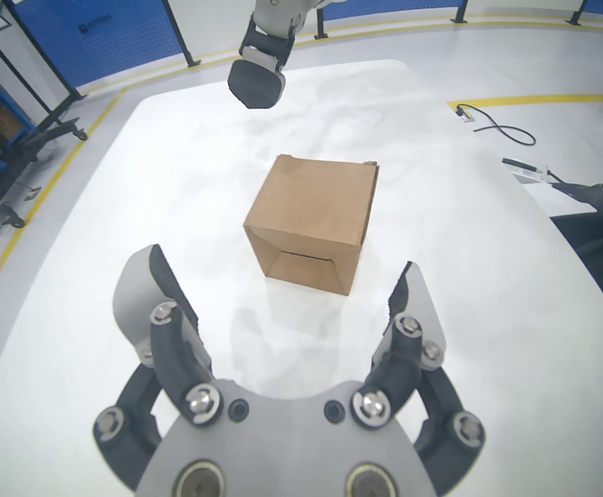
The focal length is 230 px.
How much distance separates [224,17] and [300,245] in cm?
308.9

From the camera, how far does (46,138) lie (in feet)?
5.53

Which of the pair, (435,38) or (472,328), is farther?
(435,38)

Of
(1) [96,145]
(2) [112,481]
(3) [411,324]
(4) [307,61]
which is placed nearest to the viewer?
(3) [411,324]

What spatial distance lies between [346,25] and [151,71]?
2.22 m

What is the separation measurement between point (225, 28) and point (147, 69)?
3.332ft

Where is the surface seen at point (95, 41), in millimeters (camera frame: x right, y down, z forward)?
(-2028, -2223, 2094)

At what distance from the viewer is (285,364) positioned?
173 mm

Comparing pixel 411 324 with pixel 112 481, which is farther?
pixel 112 481

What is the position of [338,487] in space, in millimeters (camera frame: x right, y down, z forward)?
(11, 49, 43)

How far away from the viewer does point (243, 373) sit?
0.17m

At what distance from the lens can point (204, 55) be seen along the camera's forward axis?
93.51 inches

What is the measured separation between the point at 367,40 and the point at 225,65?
143.0 centimetres

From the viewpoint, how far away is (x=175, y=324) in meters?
0.08

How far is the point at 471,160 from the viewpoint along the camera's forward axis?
0.910 feet

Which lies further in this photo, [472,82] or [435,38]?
[435,38]

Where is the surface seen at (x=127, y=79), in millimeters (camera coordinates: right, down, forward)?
(-1882, -2032, 2469)

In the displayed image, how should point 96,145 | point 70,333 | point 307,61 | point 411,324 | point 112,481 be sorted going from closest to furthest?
point 411,324 < point 112,481 < point 70,333 < point 96,145 < point 307,61

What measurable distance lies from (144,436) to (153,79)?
343.0 centimetres

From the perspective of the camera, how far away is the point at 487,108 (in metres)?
1.28

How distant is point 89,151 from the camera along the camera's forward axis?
67.81 inches

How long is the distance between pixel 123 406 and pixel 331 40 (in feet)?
10.25

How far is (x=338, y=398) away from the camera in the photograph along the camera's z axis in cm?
5.8
